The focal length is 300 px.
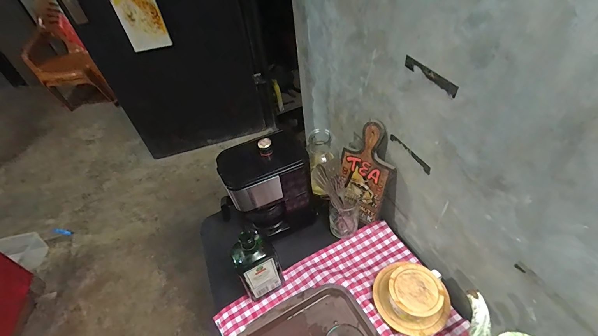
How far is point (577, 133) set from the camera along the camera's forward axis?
0.336m

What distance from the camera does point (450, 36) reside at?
44.1 cm

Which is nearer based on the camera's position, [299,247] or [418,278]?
[418,278]

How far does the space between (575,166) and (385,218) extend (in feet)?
1.525

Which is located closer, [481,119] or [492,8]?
[492,8]

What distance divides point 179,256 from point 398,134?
4.585ft

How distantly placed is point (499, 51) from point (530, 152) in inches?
5.46

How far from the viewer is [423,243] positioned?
2.431ft

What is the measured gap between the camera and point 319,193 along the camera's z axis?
931 mm

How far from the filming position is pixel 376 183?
751 millimetres

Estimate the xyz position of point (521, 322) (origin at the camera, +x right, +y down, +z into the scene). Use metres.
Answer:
(0.383, 0.266, 0.512)

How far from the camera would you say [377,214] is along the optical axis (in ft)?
2.594

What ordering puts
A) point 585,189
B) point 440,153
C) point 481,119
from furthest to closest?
point 440,153, point 481,119, point 585,189

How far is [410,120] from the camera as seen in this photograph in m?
0.599

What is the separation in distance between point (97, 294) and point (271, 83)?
204.9 centimetres

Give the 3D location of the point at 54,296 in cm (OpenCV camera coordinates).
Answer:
(-122.4, 64.6, 149.0)

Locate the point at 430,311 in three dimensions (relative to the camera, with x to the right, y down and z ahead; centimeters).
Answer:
(24.7, 27.1, 56.2)

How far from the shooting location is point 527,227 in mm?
440

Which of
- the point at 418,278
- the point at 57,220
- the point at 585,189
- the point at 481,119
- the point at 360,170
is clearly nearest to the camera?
the point at 585,189

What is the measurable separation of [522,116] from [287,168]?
16.44 inches

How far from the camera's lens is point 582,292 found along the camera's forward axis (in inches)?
15.66

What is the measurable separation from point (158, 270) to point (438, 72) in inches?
63.43

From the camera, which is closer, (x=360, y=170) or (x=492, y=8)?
(x=492, y=8)
